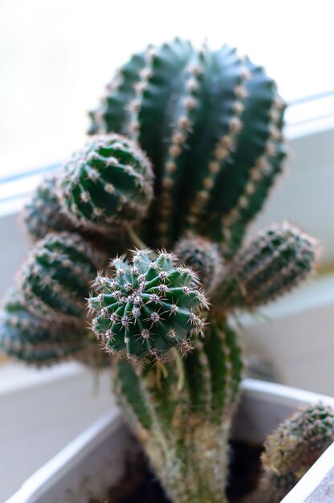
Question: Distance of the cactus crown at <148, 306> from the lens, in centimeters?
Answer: Estimated at 29.3 centimetres.

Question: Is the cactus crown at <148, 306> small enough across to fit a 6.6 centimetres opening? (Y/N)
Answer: Y

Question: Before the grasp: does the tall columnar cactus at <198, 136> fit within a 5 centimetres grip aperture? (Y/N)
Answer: N

